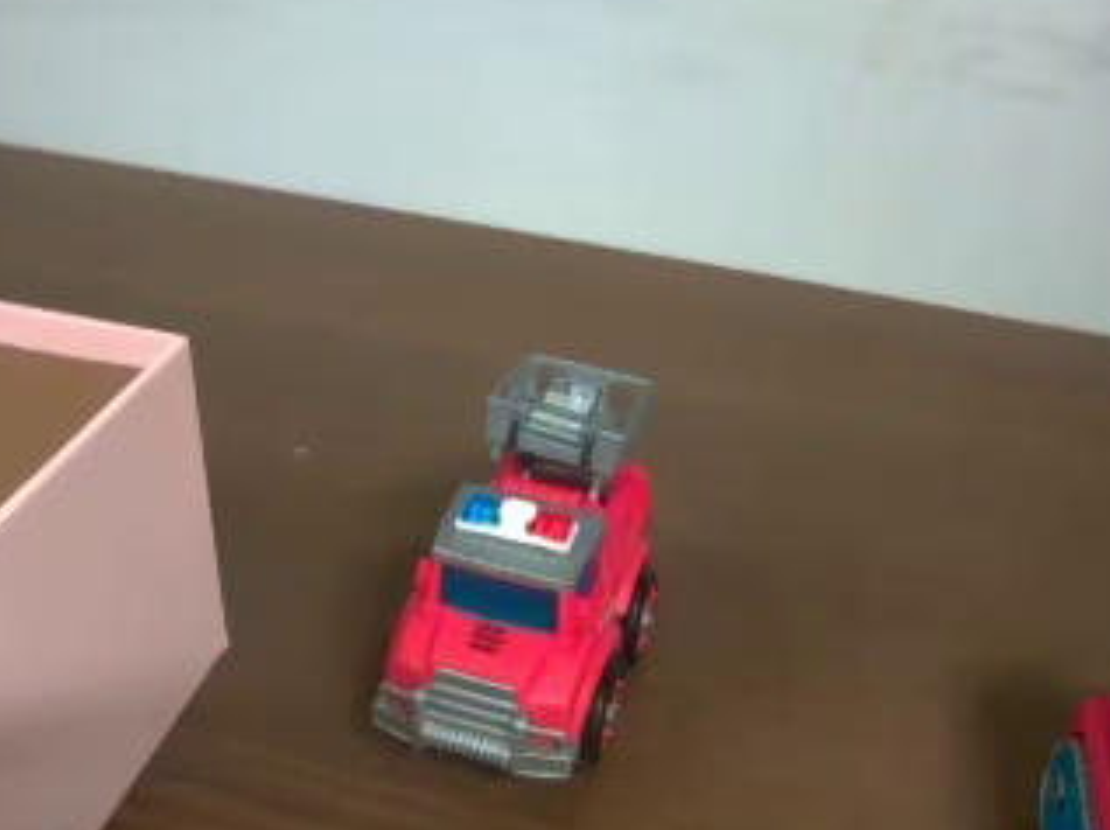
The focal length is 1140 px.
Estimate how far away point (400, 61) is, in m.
0.586
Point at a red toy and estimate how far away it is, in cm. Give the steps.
Location: (519, 639)
Edges: (481, 760), (610, 371)
Size in pixels = √((610 − 481)² + (760 − 371)²) = 410 px
Actual size ≈ 11.3 cm
Depth = focal length × actual size / size in pixels = 1140 × 11.3 / 410 = 31.4 cm
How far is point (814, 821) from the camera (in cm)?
31.2
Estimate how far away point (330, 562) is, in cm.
38.0
